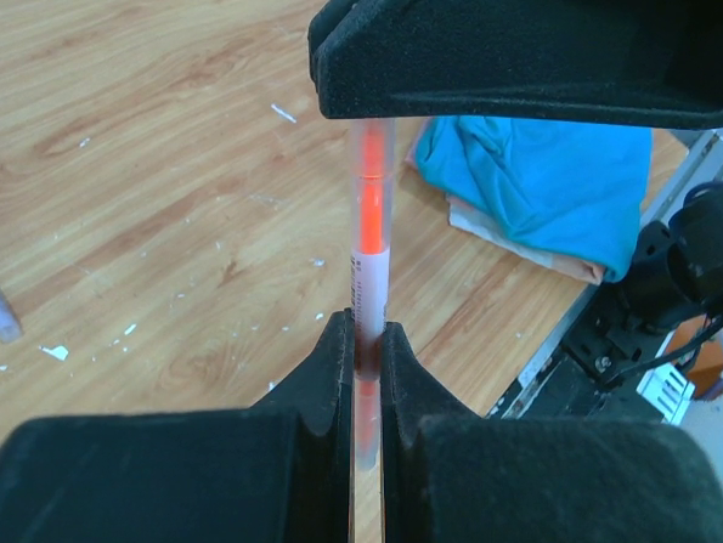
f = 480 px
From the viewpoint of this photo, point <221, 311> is 33.1 centimeters away.
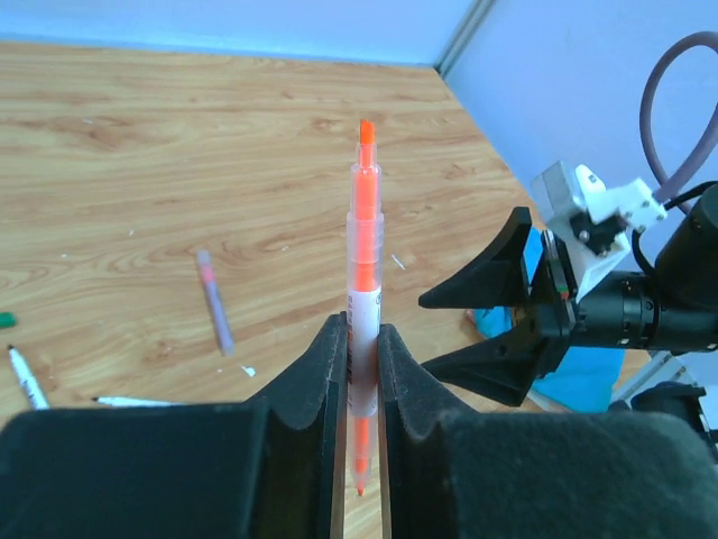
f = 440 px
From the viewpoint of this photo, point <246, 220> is 52.5 centimeters away.
